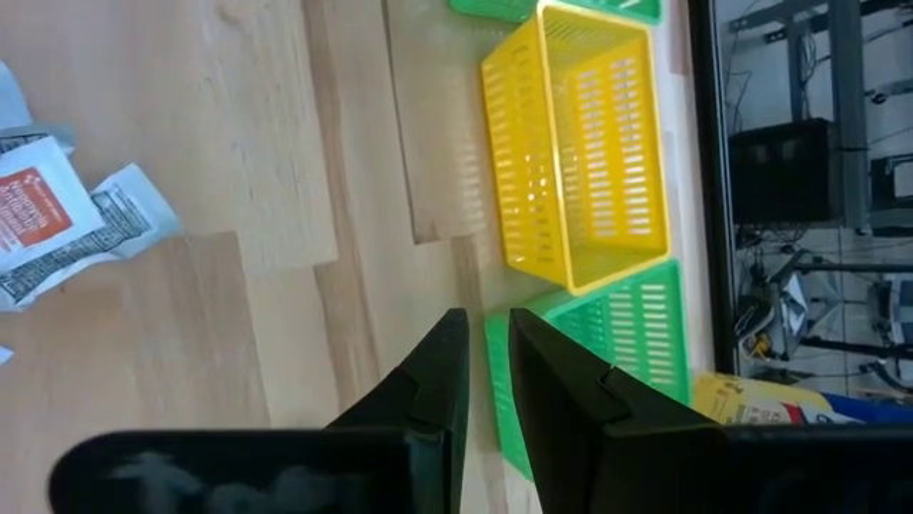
> How far in front of the tool tip does the white packet at (49, 213) sit along the gripper's pointing direction, ignoring sideways offset?
approximately 4.5 cm
> From the gripper's perspective, how far above or below its aim is the white packet at (49, 213)?
1.6 cm up
> Say whether the white packet at (49, 213) is left of the gripper. Write 1 for yes and 0 for no.
1
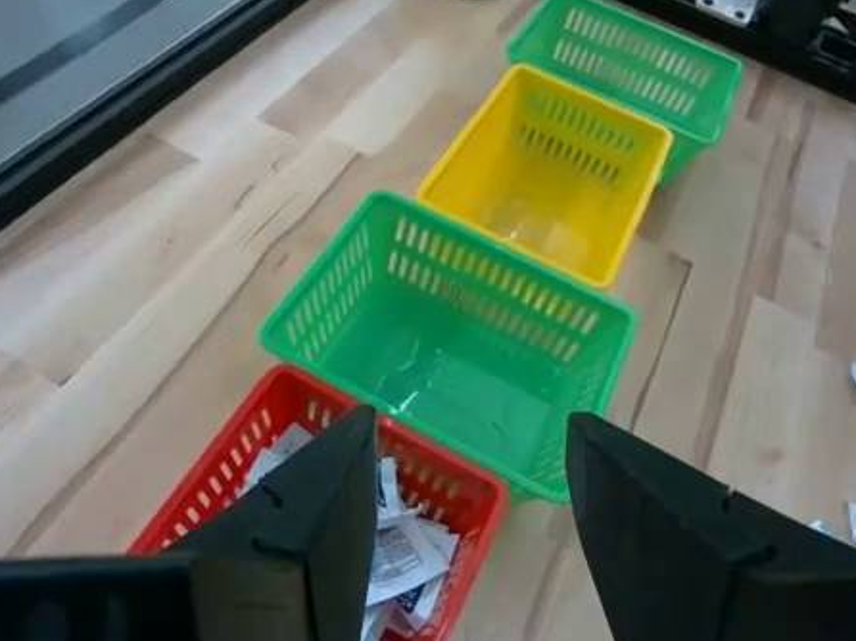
> How far in front of the tool tip does the green bin at (428, 321) sit along the gripper's pointing direction, ignoring sideways offset?
approximately 24.0 cm
> From the gripper's perspective, how far above or below its aim is the white packet at (407, 561)?
11.1 cm down
> Say whether the white packet at (407, 561) is left of the gripper. Write 1 for yes and 0 for no.
1
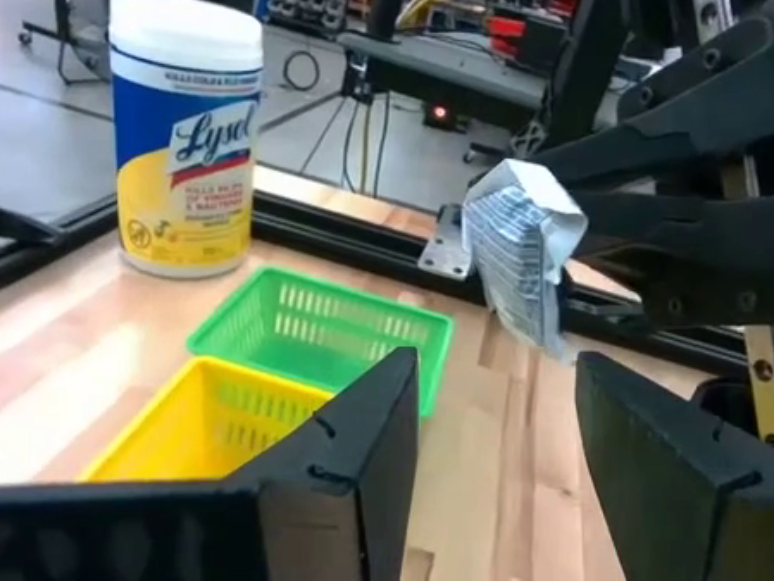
> How far in front of the tool tip does the green bin at (300, 328) sit along the gripper's pointing direction, ignoring sideways offset?
approximately 29.9 cm
> Say whether the green bin at (300, 328) is left of the gripper. Write 1 for yes and 0 for no.
1
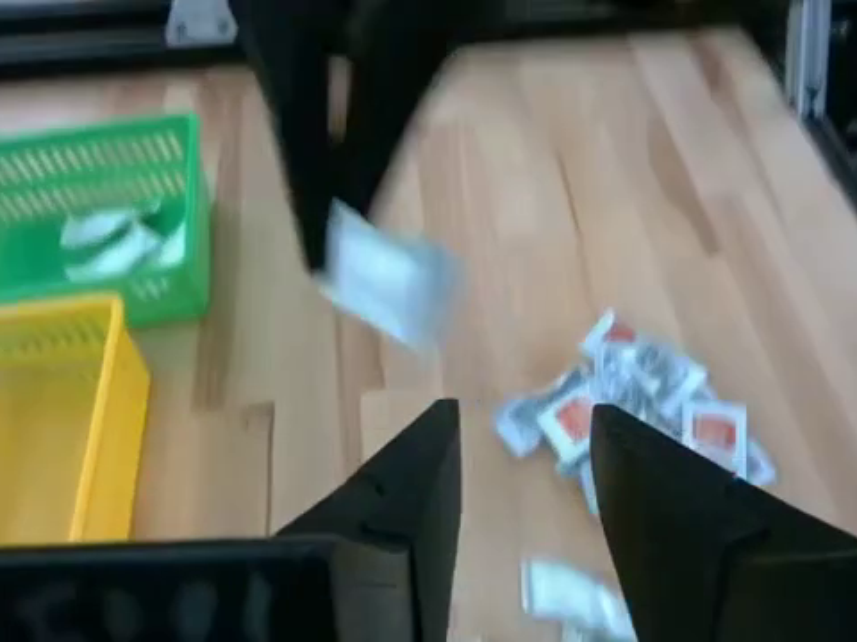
> How far in front of the tool tip does the white packet at (568, 598) sit along the gripper's pointing direction, ignoring sideways offset?
approximately 9.5 cm
> Say whether the white packet at (568, 598) is left of the gripper. Write 1 for yes and 0 for no.
0
